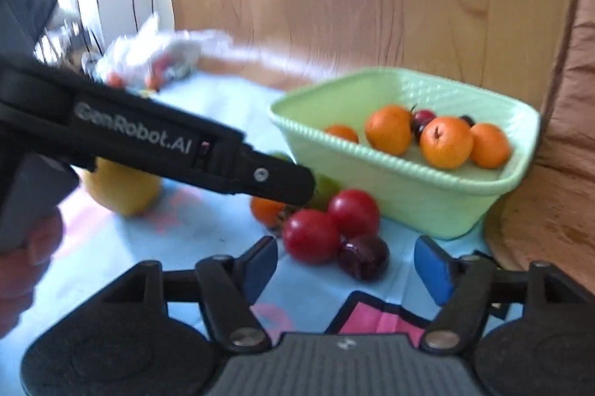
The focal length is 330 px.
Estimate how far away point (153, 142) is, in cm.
8.2
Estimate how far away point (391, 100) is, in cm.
32.7
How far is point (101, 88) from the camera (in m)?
0.07
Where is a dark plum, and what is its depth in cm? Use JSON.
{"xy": [364, 257], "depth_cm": 15.3}
